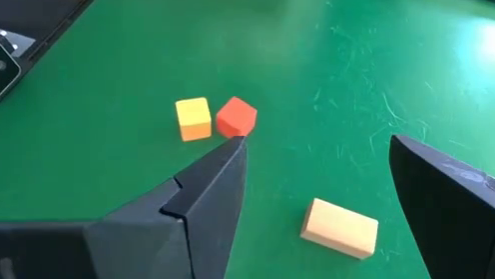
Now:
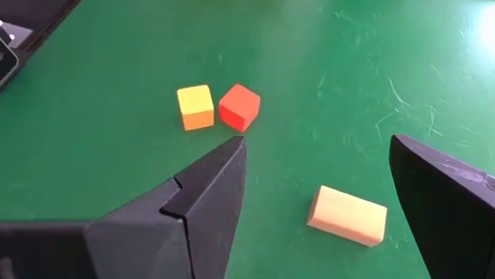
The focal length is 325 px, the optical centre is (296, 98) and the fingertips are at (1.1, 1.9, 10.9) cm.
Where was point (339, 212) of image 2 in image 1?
[332, 224]
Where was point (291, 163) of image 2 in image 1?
[286, 175]
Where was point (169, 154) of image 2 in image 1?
[165, 163]
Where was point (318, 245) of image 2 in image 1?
[311, 257]
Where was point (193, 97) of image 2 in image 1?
[191, 109]
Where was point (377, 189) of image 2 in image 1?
[369, 202]
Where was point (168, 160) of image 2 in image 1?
[164, 168]
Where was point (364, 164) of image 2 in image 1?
[358, 177]
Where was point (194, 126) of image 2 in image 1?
[191, 137]
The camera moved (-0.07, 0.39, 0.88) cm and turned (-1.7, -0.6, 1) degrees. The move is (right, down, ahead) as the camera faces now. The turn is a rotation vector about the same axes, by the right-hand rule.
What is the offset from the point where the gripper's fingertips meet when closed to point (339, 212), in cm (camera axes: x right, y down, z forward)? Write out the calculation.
Match in image 1: (332, 224)
Lens distortion: small
Without the rotation = (332, 224) rotated by (1.7, 0.6, -1) degrees = (337, 213)
Disparity in x = 337 - 339 = -2 px, too small to triangulate
Depth by eye ≈ 27.0 cm
Right of the camera = (x - centre x) × depth / focal length = (339 - 296) × 27.0 / 325 = 3.6 cm
Down from the camera = (y - centre y) × depth / focal length = (212 - 98) × 27.0 / 325 = 9.5 cm
Offset = (right, down, depth) - fingertips = (3.6, 9.5, 27.0) - (1.1, 1.9, 10.9) = (2.5, 7.6, 16.1) cm
Between the fingers? no
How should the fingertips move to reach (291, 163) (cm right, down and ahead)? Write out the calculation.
Match in image 1: (286, 175)
Lens distortion: small
Without the rotation = (286, 175) rotated by (1.7, 0.6, -1) degrees = (291, 165)
Disparity in y = 165 - 163 = 2 px, too small to triangulate
Depth by eye ≈ 31.8 cm
Right of the camera = (x - centre x) × depth / focal length = (291 - 296) × 31.8 / 325 = -0.5 cm
Down from the camera = (y - centre y) × depth / focal length = (163 - 98) × 31.8 / 325 = 6.4 cm
Offset = (right, down, depth) - fingertips = (-0.5, 6.4, 31.8) - (1.1, 1.9, 10.9) = (-1.6, 4.5, 20.9) cm
Between the fingers? no
